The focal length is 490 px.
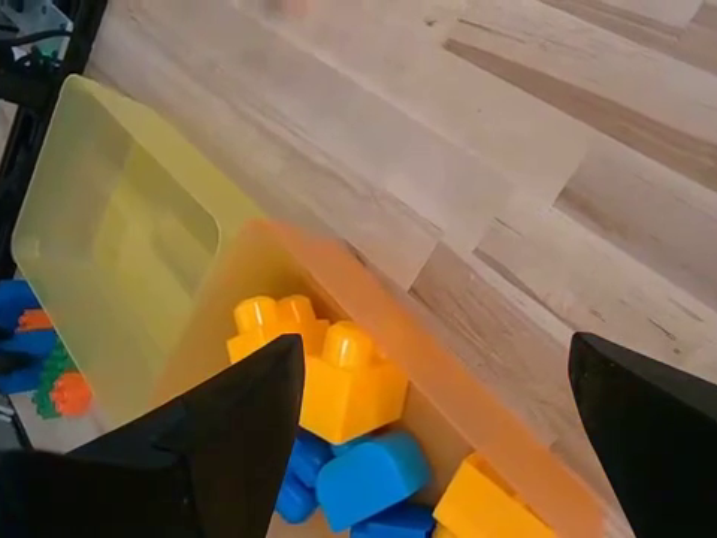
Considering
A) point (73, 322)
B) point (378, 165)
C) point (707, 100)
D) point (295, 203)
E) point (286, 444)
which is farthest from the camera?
point (73, 322)

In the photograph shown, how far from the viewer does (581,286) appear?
240mm

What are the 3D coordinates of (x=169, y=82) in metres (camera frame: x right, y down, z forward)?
(-0.172, -0.170, 0.457)

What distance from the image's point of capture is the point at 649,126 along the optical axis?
22.3 cm

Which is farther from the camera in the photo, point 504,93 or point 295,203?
point 295,203

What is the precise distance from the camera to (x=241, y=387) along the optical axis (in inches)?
3.11

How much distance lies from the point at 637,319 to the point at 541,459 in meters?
0.09

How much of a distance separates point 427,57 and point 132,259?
0.34m

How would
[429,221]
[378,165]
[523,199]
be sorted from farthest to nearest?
[378,165], [429,221], [523,199]

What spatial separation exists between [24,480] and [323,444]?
0.29 meters

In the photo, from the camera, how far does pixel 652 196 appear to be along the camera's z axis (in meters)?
0.22

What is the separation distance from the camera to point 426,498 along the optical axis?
0.28 meters

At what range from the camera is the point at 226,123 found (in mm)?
409

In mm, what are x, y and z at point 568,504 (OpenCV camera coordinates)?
(102, 114, 226)

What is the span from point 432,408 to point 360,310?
2.96 inches

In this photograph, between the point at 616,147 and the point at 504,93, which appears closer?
the point at 616,147

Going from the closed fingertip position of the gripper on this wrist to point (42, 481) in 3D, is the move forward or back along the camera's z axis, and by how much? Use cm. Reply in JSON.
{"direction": "back", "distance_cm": 6.8}

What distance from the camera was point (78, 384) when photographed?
1.700 feet

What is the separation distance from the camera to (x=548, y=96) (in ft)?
0.83

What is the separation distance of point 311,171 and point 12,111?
528 mm

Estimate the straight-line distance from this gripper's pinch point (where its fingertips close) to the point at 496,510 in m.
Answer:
0.16

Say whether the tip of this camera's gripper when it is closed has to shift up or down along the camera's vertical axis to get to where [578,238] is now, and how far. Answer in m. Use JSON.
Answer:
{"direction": "up", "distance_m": 0.035}

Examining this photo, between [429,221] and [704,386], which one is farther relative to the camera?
[429,221]

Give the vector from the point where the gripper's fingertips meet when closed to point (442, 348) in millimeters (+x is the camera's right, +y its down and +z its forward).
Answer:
(31, 29, 177)

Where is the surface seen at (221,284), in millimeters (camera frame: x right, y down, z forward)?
(-84, 10, 309)

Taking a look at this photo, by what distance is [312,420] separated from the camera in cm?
25.4

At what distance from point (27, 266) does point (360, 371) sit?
39.0 centimetres
